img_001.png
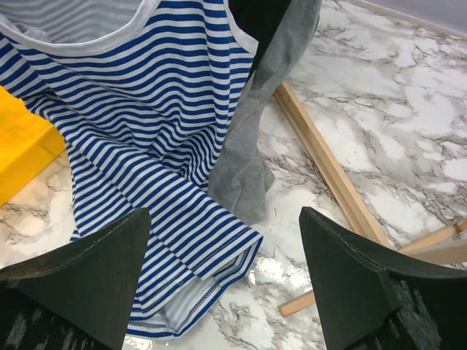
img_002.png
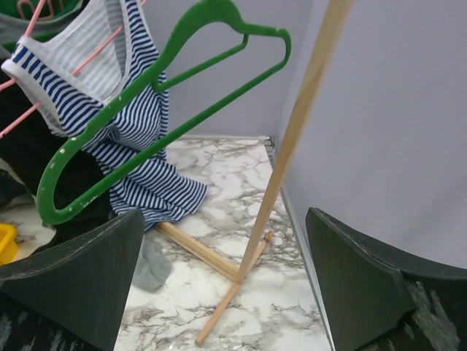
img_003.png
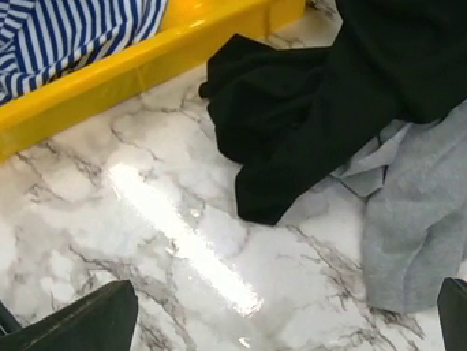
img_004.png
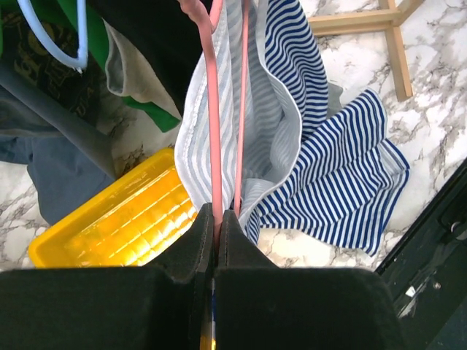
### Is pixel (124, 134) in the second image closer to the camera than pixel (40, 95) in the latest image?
No.

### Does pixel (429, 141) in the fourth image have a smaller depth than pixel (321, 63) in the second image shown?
No.

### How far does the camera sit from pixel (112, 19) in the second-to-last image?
44.8 centimetres.

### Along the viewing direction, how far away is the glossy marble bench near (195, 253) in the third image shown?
41.9 centimetres.

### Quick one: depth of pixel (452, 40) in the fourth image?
50.5 centimetres.

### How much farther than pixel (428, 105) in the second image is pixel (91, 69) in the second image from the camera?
6.3 centimetres.

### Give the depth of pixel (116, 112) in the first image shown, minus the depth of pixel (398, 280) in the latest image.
-17.1 centimetres.

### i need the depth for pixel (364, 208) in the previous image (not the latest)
43.1 centimetres.

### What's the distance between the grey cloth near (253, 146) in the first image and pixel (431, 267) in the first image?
31.8 centimetres.

